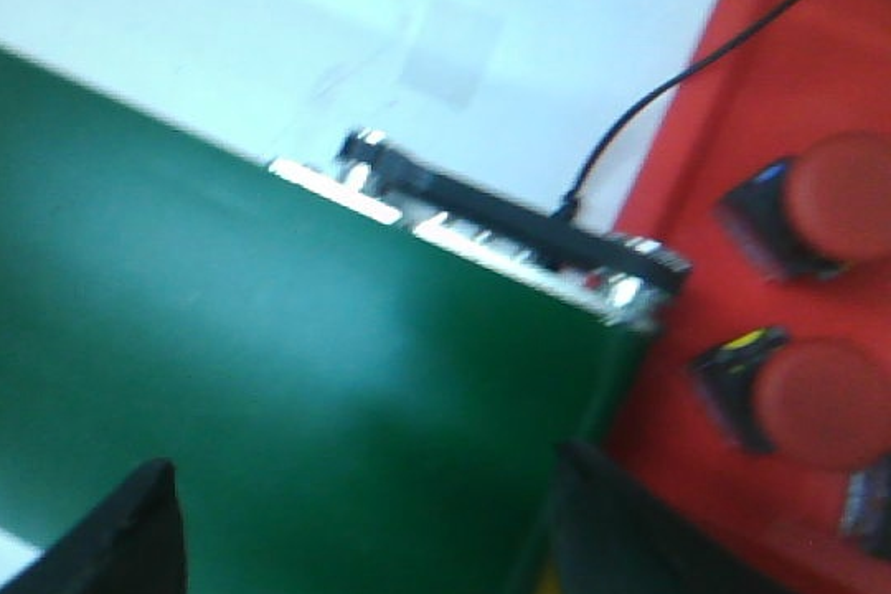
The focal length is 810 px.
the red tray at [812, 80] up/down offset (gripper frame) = 40 mm up
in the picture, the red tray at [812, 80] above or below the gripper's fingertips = above
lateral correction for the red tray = right
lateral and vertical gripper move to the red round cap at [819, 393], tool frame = 123 mm right, then 32 mm down
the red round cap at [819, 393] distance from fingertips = 160 mm
